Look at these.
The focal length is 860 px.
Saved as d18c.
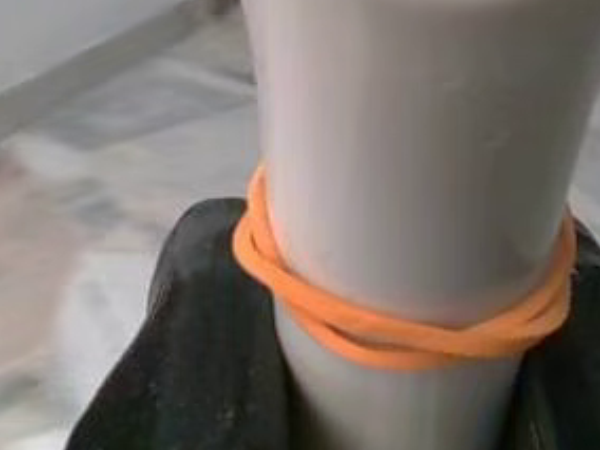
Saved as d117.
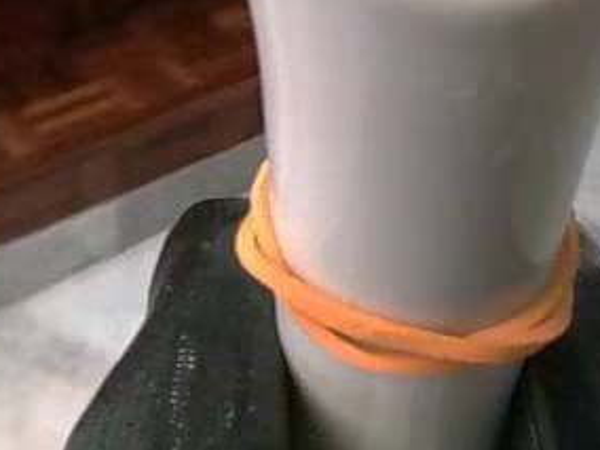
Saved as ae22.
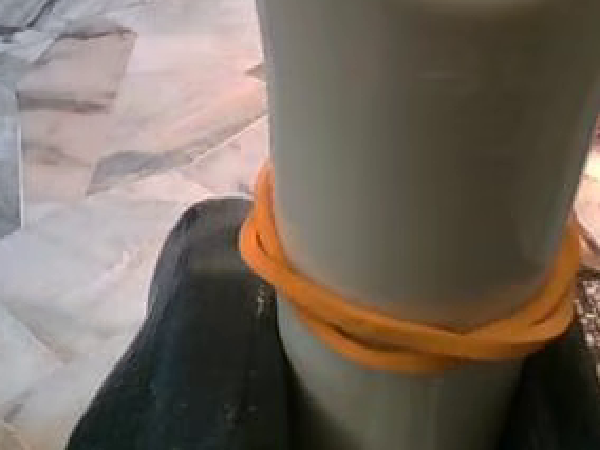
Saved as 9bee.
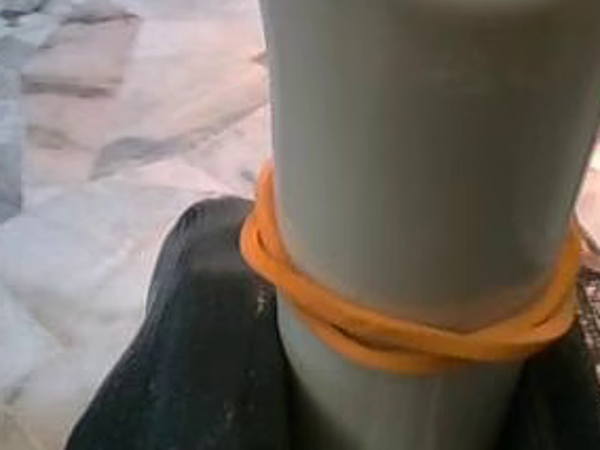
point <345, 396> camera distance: 66 mm
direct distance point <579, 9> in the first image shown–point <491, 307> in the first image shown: 28 mm
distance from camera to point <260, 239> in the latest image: 66 mm
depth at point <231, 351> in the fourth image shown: 69 mm
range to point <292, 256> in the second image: 63 mm
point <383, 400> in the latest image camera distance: 65 mm
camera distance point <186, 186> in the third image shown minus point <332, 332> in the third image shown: 1348 mm
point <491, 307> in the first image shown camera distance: 63 mm
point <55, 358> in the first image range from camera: 1041 mm
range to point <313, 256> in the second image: 61 mm
